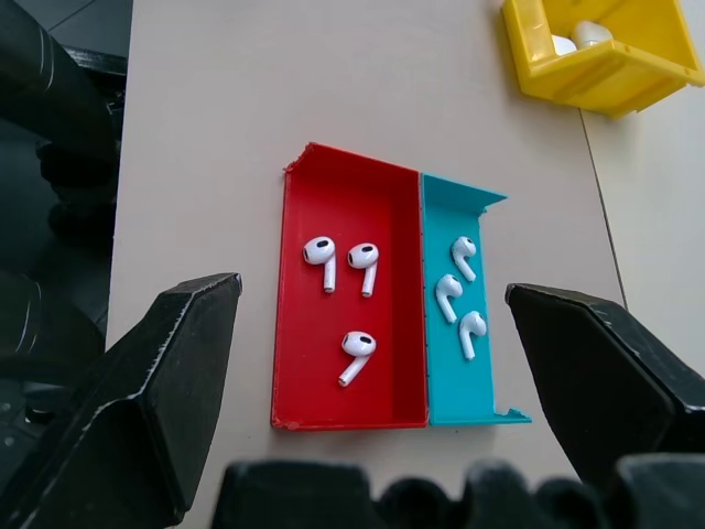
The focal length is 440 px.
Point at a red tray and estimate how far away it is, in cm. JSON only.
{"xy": [354, 198], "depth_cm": 27.7}
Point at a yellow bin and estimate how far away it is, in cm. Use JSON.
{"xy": [615, 77], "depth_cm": 37.5}
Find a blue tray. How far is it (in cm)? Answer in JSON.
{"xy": [461, 388], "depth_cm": 27.3}
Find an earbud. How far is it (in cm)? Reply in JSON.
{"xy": [320, 250], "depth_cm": 24.3}
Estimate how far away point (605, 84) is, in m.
0.382
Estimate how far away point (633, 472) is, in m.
0.051
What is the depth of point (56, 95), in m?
0.458
